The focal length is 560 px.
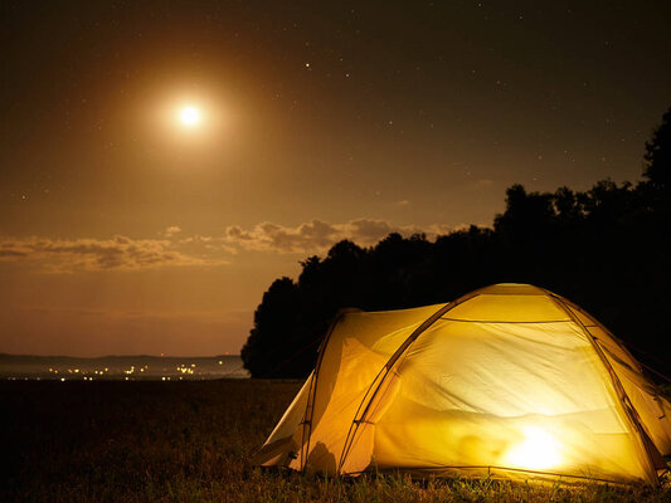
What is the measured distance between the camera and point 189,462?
26.0 feet

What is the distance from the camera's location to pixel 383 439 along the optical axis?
6.85 m

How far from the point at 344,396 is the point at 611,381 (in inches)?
131

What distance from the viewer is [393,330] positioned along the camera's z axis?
7823 mm

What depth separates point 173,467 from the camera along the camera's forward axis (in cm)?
762

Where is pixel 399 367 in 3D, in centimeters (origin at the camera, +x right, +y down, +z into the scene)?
(83, 151, 716)

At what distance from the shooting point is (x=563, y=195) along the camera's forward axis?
2039 inches

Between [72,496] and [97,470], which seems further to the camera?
[97,470]

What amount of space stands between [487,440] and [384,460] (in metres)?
1.26

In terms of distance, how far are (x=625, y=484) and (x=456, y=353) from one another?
7.57 ft

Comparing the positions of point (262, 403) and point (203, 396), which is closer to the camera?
point (262, 403)

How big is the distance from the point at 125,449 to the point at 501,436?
590 centimetres

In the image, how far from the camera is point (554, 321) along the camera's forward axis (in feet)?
23.2

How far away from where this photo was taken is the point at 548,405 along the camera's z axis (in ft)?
21.9

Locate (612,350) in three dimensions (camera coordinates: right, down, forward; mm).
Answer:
(3890, 1391, 7725)

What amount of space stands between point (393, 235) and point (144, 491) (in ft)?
217

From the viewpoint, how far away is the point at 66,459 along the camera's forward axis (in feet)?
27.2

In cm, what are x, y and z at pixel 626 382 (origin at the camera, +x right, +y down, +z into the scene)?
(392, 178, 741)

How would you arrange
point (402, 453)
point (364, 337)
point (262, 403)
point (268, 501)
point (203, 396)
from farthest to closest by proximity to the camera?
point (203, 396)
point (262, 403)
point (364, 337)
point (402, 453)
point (268, 501)

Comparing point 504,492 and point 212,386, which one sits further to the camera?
point 212,386

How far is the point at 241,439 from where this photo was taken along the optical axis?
378 inches

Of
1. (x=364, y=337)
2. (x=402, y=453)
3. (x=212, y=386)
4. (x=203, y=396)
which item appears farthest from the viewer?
(x=212, y=386)

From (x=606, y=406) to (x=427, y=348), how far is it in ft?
7.23
